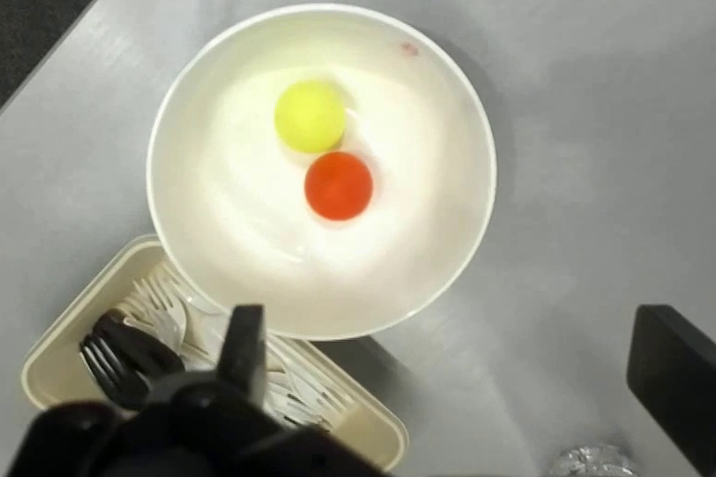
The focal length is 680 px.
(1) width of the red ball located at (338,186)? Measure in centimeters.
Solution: 3.8cm, roughly.
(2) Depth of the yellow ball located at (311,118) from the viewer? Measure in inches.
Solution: That's 14.3in.
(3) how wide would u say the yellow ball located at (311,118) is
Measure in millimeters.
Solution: 39mm
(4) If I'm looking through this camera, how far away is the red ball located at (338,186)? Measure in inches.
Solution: That's 14.9in.
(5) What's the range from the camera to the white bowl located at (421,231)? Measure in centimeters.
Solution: It's 38.8cm away.
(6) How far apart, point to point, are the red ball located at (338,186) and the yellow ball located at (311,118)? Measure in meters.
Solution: That's roughly 0.041m.
